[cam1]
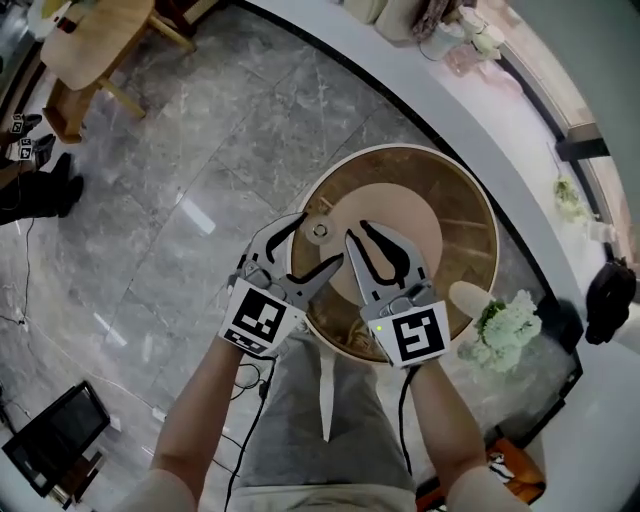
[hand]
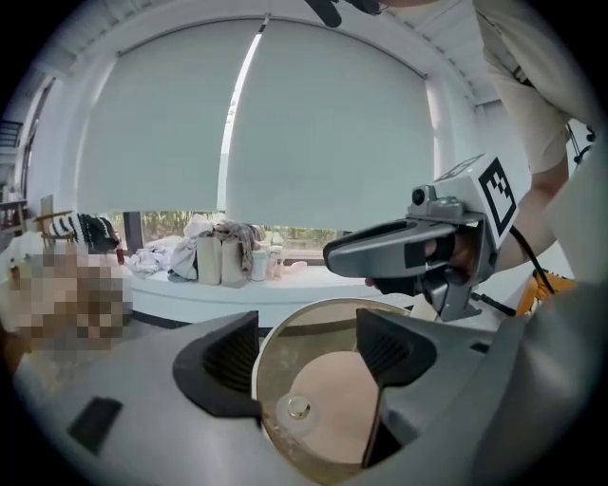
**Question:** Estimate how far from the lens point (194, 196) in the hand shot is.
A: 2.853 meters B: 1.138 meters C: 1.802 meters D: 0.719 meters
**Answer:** D

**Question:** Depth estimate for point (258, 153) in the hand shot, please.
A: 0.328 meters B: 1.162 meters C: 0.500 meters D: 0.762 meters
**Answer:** D

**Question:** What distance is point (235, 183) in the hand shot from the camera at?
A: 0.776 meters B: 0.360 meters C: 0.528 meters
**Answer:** A

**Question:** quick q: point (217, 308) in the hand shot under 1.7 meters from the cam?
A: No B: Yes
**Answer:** B

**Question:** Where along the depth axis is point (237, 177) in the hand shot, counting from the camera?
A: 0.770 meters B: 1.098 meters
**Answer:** A

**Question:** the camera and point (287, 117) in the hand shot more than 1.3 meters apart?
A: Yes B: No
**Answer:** B

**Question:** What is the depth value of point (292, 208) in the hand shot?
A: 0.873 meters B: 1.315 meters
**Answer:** A

